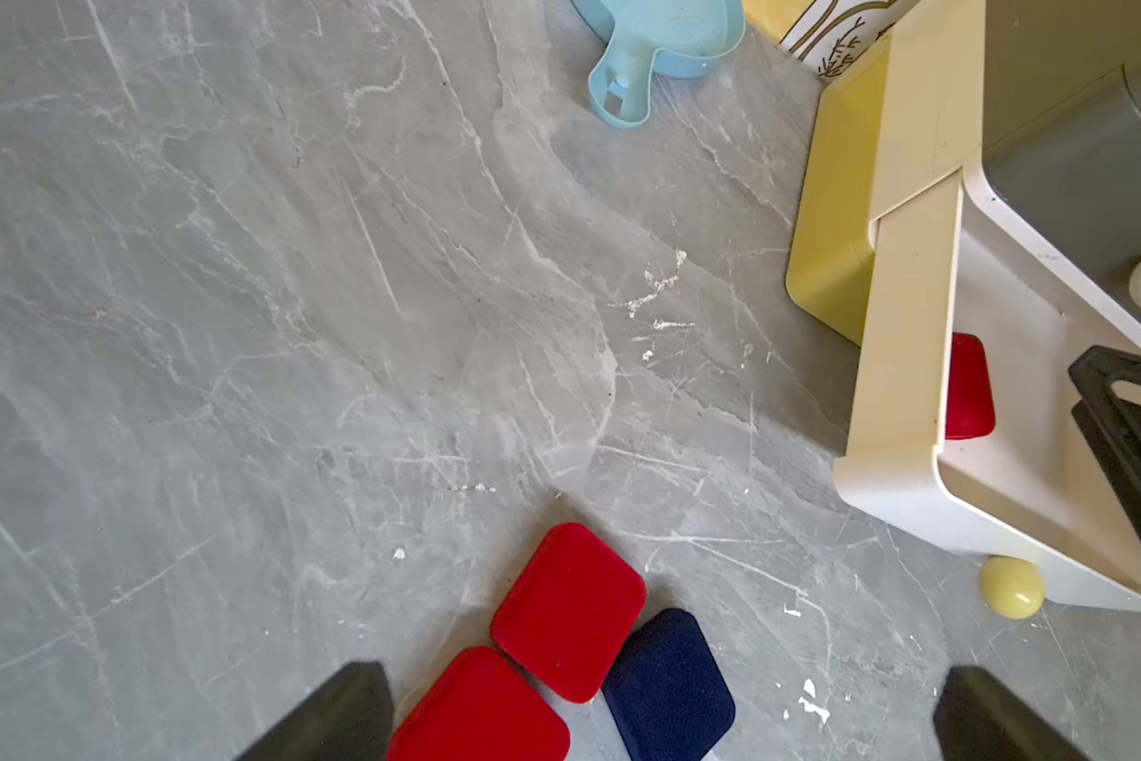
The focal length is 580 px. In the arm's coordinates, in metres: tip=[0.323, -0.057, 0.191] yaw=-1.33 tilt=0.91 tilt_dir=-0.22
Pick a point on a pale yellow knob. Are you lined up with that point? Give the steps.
Pale yellow knob: pixel (1012, 587)
Going straight down, the gripper lands at: (438, 619)
Offset right in the picture ≈ 0.236 m
Offset up in the picture ≈ 0.011 m
Picture right, in the arm's axes = (cos(yaw), sin(yaw)) = (cos(-1.33), sin(-1.33)) = (0.238, -0.971)
Picture up, in the arm's axes = (-sin(yaw), cos(yaw)) = (0.971, 0.238)
Move = offset right · picture right + offset up · picture up = 0.236 · (0.238, -0.971) + 0.011 · (0.971, 0.238) = (0.067, -0.227) m
Target = tip + move = (0.323, -0.057) + (0.067, -0.227) = (0.390, -0.284) m
Length of the move = √(0.067² + (-0.227)²) = 0.237 m
Lined up (within 0.02 m)? 0.237 ≥ 0.02, so no
